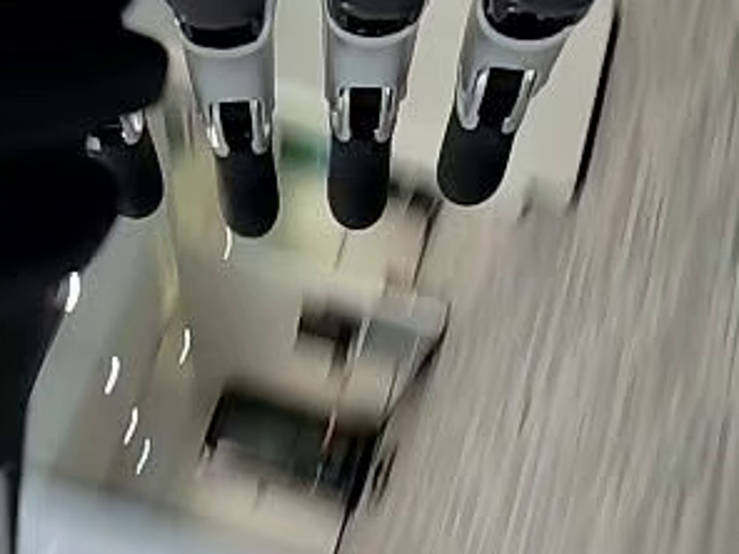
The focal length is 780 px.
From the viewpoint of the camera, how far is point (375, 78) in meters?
0.164

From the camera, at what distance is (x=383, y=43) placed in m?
0.153

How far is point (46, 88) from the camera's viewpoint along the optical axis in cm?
5.9

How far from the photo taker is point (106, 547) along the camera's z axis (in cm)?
53.4

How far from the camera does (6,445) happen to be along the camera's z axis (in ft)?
0.209

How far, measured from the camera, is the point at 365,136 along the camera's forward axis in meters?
0.178
